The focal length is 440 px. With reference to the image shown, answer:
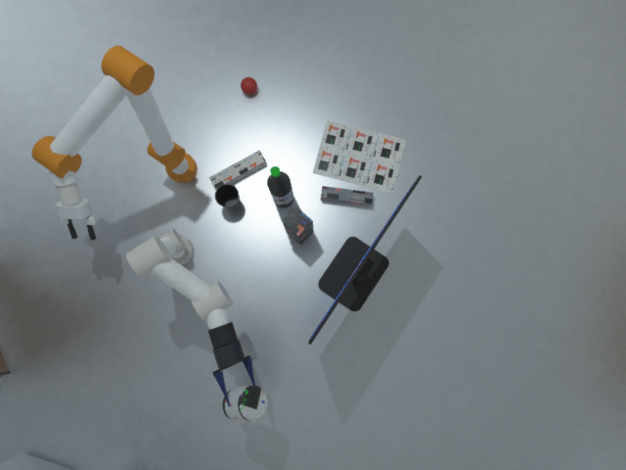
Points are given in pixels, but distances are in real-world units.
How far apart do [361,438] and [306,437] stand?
0.177 m

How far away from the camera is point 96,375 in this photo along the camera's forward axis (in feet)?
4.857

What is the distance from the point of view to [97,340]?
1.501 metres

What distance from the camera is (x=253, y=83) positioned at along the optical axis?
1604 millimetres

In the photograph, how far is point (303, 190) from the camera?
5.190 feet

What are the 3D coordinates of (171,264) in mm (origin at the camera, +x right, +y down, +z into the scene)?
(-368, 78, 1155)

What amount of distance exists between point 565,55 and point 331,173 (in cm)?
99.2

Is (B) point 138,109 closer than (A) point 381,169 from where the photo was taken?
Yes

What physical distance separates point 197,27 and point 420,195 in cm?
106.1

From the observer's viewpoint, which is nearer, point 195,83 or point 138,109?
point 138,109

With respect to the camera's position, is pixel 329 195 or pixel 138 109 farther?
pixel 329 195

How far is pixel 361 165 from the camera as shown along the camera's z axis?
1594 millimetres

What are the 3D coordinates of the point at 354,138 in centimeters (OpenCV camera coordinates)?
(15.1, -35.1, 161.3)

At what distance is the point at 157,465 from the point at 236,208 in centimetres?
87.6

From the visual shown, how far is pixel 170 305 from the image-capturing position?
151.8 centimetres

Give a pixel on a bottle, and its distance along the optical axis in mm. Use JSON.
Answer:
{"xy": [280, 187], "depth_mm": 1363}

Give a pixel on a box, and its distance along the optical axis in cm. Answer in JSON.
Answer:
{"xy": [239, 169], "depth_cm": 156.0}

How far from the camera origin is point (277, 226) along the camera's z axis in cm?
156.0

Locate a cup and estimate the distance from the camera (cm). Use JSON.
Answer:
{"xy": [228, 196], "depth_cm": 157.7}

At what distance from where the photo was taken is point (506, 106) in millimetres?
1626
